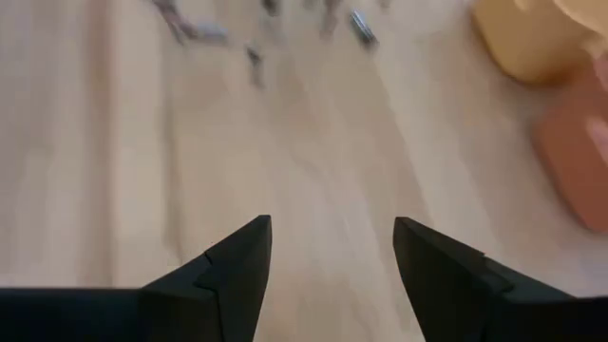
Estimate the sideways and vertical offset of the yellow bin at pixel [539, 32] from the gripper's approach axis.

right 17 cm, then up 7 cm

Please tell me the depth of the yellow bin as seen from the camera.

24 cm

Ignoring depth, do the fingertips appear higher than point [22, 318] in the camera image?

yes

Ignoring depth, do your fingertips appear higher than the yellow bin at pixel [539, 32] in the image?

no

